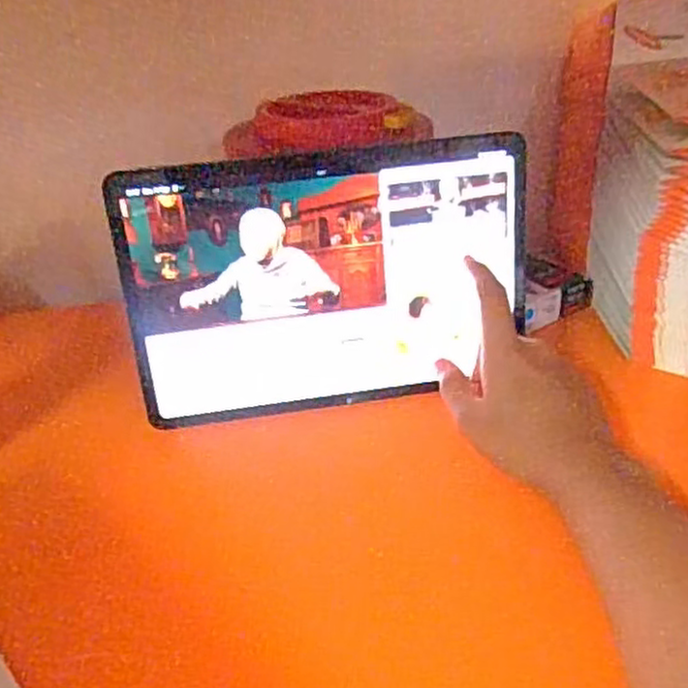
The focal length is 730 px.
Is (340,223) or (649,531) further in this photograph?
(340,223)

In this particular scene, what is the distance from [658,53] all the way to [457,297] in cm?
24.0

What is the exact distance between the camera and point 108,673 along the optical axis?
1.556 ft

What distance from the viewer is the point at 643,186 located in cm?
48.7

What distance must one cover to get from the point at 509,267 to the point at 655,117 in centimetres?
13.2

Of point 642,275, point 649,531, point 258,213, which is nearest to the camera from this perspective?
point 649,531

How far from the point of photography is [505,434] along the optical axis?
397 mm

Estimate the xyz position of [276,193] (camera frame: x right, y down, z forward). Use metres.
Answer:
(-0.040, -0.089, 0.436)

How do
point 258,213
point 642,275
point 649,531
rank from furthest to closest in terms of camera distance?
point 642,275 > point 258,213 > point 649,531

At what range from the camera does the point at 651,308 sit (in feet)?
1.626

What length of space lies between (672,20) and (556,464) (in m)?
0.348

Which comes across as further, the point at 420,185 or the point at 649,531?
the point at 420,185

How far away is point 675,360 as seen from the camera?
494 mm

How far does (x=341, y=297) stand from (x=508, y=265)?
11.0cm

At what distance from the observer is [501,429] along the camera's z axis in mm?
399

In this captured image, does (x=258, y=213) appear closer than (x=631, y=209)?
Yes

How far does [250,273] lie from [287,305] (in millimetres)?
31

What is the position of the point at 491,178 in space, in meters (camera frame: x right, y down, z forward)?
(0.091, -0.101, 0.450)

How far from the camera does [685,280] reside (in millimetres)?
479

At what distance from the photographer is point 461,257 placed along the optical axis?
18.33 inches

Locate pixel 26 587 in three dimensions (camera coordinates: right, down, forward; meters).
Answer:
(-0.201, 0.154, 0.465)

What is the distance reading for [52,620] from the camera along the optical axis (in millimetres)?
472

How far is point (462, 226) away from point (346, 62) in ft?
1.141
